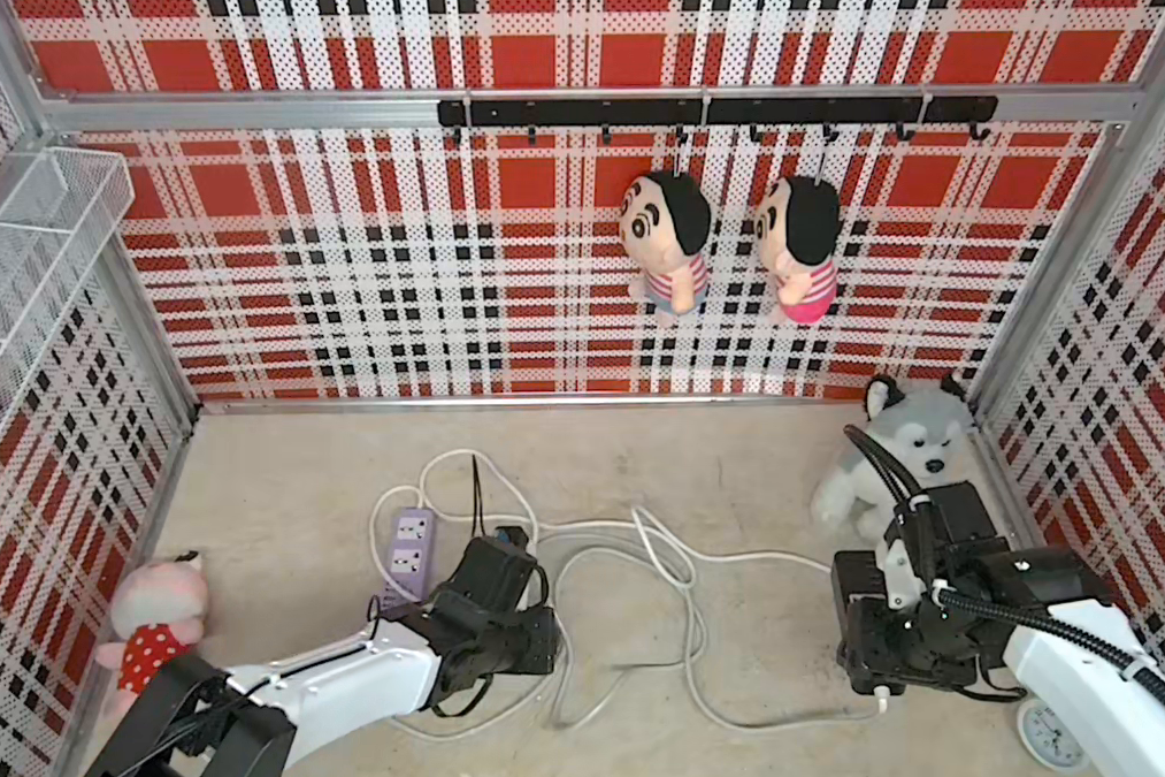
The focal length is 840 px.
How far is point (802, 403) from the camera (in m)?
1.291
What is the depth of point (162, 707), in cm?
48.0
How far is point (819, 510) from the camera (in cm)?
107.9
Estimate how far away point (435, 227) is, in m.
1.062
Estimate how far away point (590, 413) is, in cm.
128.6
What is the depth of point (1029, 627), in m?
0.534
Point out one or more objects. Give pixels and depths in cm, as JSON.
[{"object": "blue shorts hanging doll", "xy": [666, 216], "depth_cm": 92.5}, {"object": "pink skirt hanging doll", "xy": [798, 223], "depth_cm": 94.9}, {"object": "white wire shelf basket", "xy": [67, 210], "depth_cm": 91.2}]
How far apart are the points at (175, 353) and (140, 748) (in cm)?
85.2
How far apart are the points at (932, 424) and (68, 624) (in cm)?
102.3
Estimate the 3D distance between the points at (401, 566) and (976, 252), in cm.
84.0
